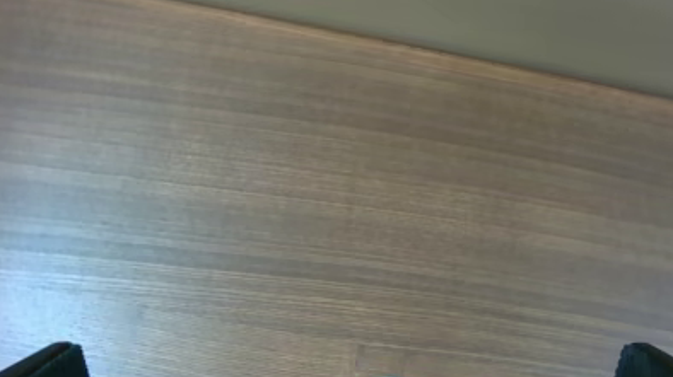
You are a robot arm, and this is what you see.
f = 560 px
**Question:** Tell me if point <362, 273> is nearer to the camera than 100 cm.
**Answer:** Yes

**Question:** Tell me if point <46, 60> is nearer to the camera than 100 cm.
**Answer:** Yes

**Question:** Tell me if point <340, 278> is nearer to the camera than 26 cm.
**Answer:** No

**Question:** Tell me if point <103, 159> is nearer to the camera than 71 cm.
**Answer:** Yes

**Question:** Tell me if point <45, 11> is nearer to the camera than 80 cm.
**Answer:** Yes

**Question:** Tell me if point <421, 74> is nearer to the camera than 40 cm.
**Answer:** No

